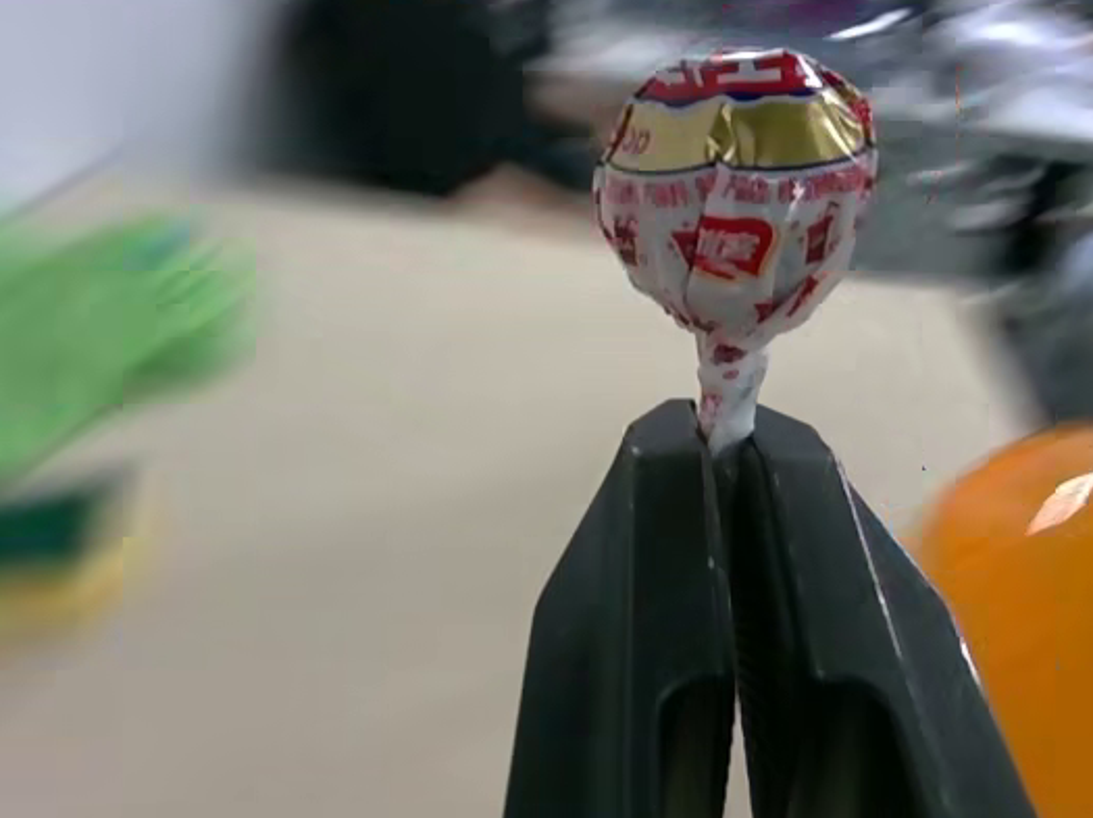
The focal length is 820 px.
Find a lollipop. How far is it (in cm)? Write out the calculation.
Position in the image: (735, 171)
Edge pixels: (602, 160), (826, 293)
Size in pixels = √((826 − 602)² + (293 − 160)²) = 261 px
Actual size ≈ 2.7 cm
Depth = focal length × actual size / size in pixels = 820 × 2.7 / 261 = 8.5 cm
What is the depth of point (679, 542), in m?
0.07
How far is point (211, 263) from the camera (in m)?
0.54
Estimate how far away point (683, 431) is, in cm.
8.8
